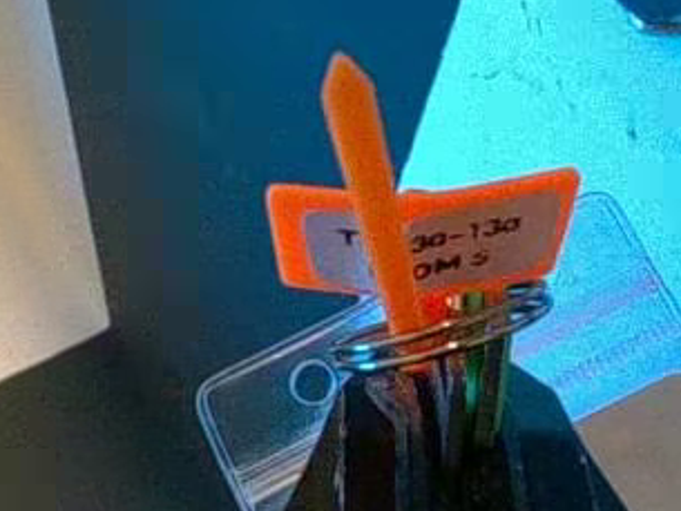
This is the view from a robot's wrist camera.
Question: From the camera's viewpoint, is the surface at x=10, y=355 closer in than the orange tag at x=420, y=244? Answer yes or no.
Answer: No.

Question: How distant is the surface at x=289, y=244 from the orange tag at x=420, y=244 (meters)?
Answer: It's about 0.018 meters.

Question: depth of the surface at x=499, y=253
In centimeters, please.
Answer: 8.9 centimeters, roughly.

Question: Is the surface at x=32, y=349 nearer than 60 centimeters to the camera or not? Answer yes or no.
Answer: No.

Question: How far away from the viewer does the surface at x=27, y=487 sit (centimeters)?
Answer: Maybe 81.8 centimeters.

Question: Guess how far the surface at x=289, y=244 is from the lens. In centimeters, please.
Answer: Around 10.0 centimeters.

